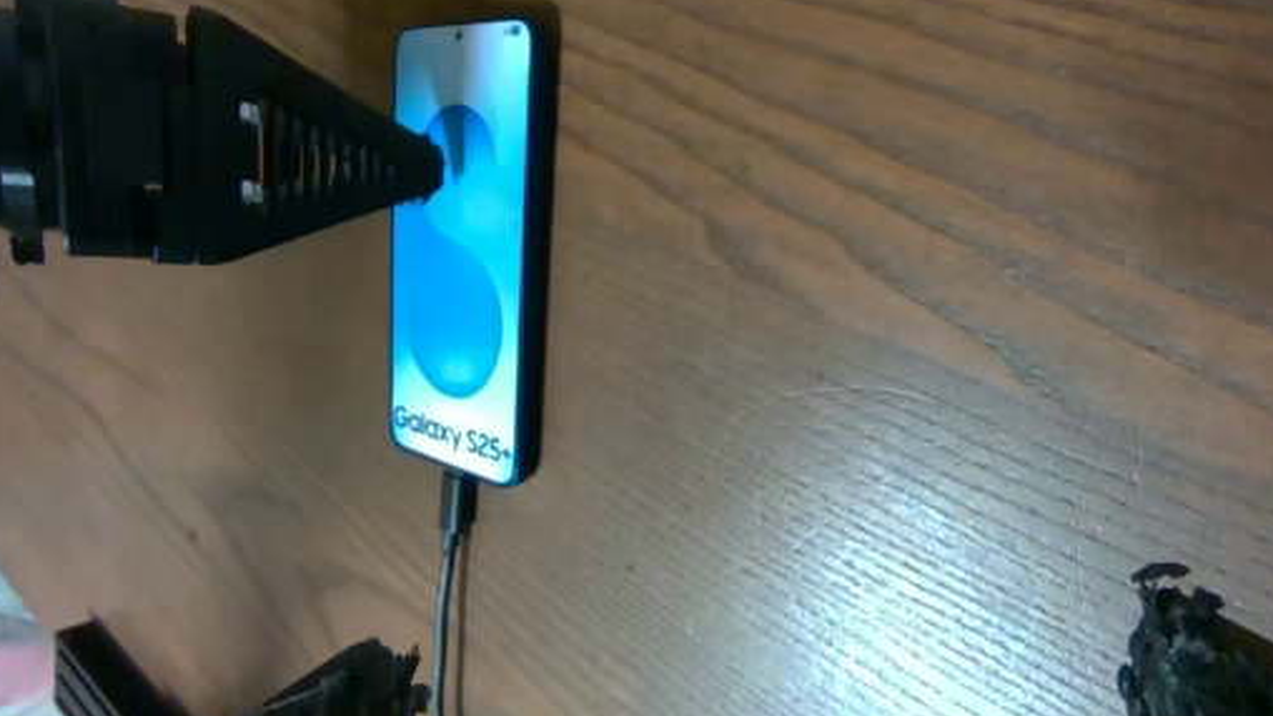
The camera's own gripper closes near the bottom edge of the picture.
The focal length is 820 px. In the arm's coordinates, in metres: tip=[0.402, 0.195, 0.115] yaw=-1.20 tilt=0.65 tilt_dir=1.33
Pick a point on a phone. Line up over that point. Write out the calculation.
Phone: at (479, 66)
Where the gripper would land: (1005, 504)
Error right in the image ~ -0.168 m
Error up in the image ~ 0.128 m
Image right, in the arm's axes = (cos(yaw), sin(yaw)) = (cos(-1.20), sin(-1.20)) = (0.362, -0.932)
Image up, in the arm's axes = (-sin(yaw), cos(yaw)) = (0.932, 0.362)
Move = error right * image right + error up * image up = -0.168 * (0.362, -0.932) + 0.128 * (0.932, 0.362) = (0.058, 0.203) m
Target = tip + move = (0.402, 0.195) + (0.058, 0.203) = (0.460, 0.398) m
Length of the move = sqrt(0.058**2 + 0.203**2) = 0.211 m
Lined up already (within 0.02 m)? 0.211 >= 0.02, so no
